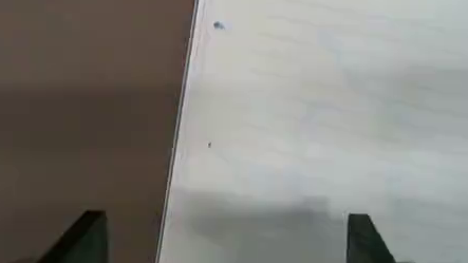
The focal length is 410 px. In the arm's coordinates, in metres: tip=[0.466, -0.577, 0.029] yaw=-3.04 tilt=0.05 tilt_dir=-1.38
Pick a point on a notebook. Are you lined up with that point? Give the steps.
Notebook: pixel (408, 95)
Going straight down, the gripper lands at: (234, 194)
Offset right in the picture: about 0.075 m
Offset up in the picture: about 0.045 m
Picture right, in the arm's axes = (cos(yaw), sin(yaw)) = (cos(-3.04), sin(-3.04)) = (-0.995, -0.101)
Picture up, in the arm's axes = (-sin(yaw), cos(yaw)) = (0.101, -0.995)
Move = offset right * picture right + offset up * picture up = 0.075 * (-0.995, -0.101) + 0.045 * (0.101, -0.995) = (-0.070, -0.052) m
Target = tip + move = (0.466, -0.577) + (-0.070, -0.052) = (0.396, -0.629) m
Distance to move = sqrt((-0.070)^2 + (-0.052)^2) = 0.087 m
Lined up (within 0.02 m)? 0.087 >= 0.02, so no
